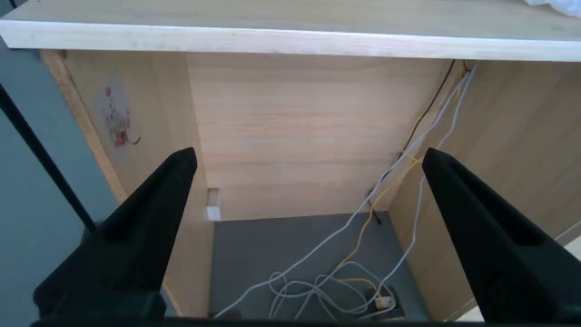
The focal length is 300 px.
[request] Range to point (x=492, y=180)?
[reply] About 72.1 cm
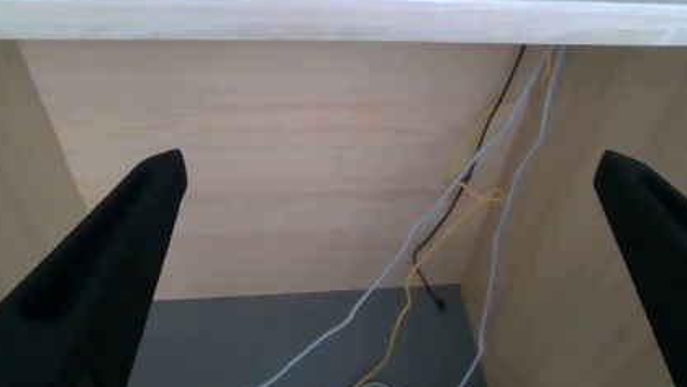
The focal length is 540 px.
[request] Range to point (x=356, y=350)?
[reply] About 105.5 cm
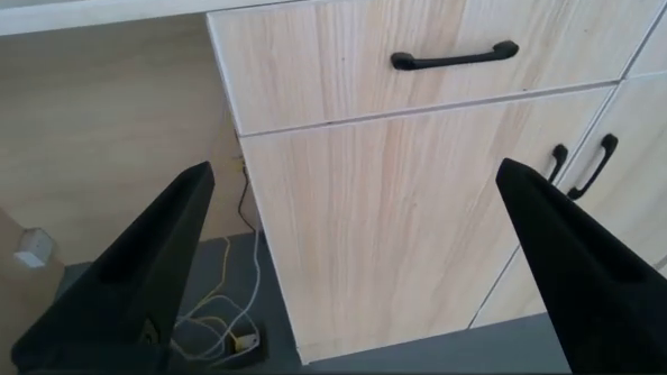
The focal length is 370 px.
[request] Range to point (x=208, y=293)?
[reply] About 110.2 cm
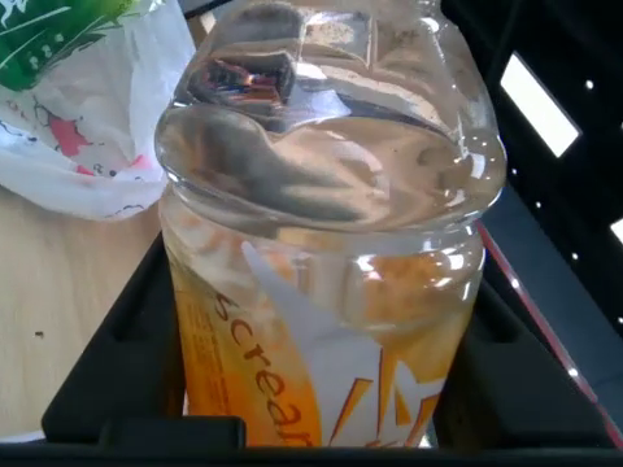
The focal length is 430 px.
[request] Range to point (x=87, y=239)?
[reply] About 33.4 cm
